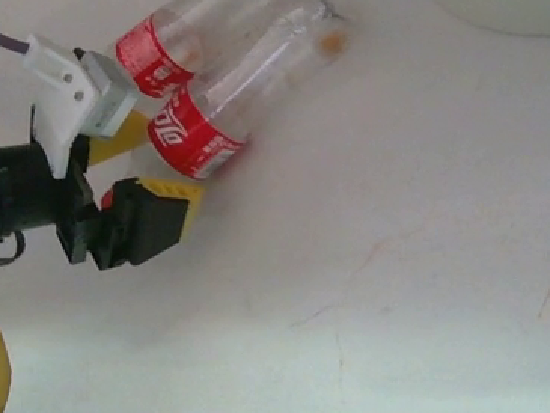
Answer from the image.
Distance the end effector must still advance to come level with the red label @ 193,146?
Answer: 31.7 cm
What's the along-axis gap between the gripper tips and the bottle @ 210,21?
Answer: 38.8 cm
to reach the bottle @ 210,21 do the jaws go right? Write 1 for yes and 0 for no.
Answer: 0
what sideways move puts the gripper in line with the red label @ 193,146?
Answer: 6.4 cm to the left
